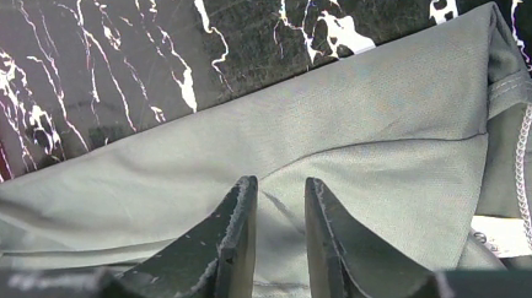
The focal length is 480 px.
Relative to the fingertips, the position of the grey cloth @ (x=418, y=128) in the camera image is higher.
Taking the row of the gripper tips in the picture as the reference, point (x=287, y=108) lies above it.
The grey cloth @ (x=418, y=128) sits 4.6 inches from the gripper's fingertips.
